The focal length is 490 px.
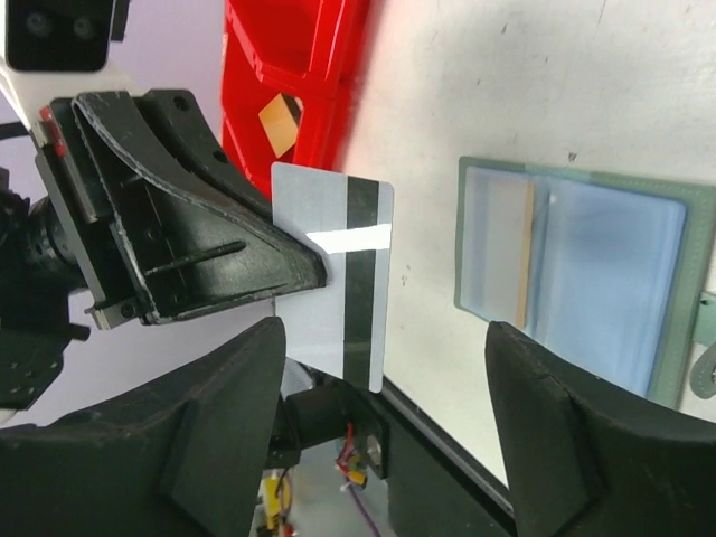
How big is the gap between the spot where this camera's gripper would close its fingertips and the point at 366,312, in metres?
0.039

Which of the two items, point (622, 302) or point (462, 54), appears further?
point (462, 54)

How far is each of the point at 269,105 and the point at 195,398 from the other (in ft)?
1.731

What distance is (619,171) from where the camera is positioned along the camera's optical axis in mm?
213

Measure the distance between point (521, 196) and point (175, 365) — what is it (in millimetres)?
656

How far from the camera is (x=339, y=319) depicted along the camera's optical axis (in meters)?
0.195

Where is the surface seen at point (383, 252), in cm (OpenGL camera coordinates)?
(1.0, 0.6, -17.9)

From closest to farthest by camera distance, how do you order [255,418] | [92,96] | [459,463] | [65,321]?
[255,418]
[92,96]
[65,321]
[459,463]

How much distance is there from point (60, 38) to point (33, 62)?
0.015 meters

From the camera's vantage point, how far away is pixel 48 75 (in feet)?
0.720

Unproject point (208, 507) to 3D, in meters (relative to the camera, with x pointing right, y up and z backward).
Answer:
(-0.026, -0.043, -0.088)

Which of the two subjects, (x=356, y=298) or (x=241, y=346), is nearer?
(x=241, y=346)

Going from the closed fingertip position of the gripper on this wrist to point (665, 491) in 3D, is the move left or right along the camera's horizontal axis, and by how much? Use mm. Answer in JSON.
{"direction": "right", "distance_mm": 26}

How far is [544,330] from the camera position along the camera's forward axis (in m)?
0.263

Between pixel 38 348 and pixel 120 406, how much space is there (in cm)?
25.3

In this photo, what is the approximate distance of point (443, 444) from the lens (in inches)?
15.39

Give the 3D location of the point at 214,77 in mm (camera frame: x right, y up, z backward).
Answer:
(-199, 266, -688)

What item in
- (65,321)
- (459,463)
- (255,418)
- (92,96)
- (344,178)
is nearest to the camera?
(255,418)

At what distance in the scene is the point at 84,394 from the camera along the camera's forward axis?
72.6 cm

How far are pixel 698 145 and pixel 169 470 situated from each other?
208 mm

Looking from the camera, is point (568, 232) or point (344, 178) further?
point (568, 232)

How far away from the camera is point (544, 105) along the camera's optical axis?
247 mm

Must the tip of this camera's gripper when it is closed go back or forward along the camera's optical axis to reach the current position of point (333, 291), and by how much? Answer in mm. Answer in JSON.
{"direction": "forward", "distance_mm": 44}

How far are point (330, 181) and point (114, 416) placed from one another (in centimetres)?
12.3

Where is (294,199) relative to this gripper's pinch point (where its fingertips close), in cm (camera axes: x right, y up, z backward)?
(-3.2, 4.5, -4.2)

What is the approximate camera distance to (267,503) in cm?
72.4

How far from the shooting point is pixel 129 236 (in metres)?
0.209
